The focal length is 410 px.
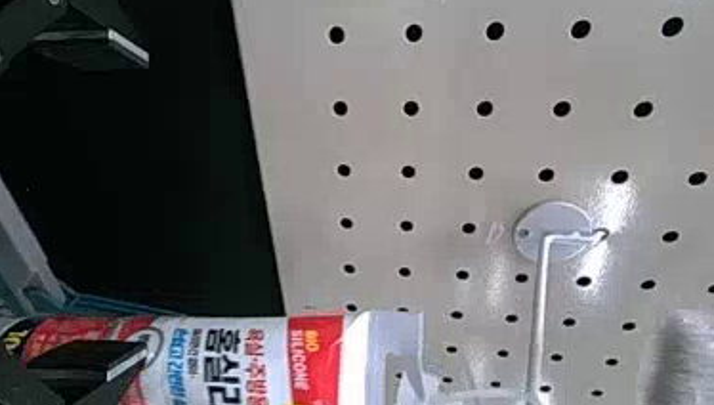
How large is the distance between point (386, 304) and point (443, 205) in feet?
0.235

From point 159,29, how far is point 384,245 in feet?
0.496

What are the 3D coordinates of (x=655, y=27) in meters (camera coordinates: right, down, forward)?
(0.103, -0.060, 0.145)

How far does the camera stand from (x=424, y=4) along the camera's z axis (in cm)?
14.9

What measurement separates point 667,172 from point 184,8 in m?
0.220

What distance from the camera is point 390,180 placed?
0.619 feet

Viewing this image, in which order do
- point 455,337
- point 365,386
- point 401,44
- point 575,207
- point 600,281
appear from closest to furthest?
1. point 365,386
2. point 401,44
3. point 575,207
4. point 600,281
5. point 455,337

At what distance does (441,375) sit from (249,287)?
137 millimetres

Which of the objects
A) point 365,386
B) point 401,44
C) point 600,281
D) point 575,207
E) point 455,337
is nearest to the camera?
point 365,386

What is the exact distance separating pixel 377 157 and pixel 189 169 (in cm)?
11.6

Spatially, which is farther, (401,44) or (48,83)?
(48,83)

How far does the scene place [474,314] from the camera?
227mm

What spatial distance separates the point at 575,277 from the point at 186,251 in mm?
229

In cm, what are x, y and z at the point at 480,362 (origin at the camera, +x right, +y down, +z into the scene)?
(7.3, 9.5, 24.7)

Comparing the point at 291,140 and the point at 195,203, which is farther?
the point at 195,203

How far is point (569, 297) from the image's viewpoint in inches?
8.37

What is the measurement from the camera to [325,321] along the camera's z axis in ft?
0.434

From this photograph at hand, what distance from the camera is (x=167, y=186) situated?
0.242 metres

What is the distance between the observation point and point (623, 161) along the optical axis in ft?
0.563

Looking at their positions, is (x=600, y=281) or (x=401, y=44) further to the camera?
(x=600, y=281)

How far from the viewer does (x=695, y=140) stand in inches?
6.47

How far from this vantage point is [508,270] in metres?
0.208

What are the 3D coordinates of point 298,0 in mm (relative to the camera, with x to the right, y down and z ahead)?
(-22, -75, 153)
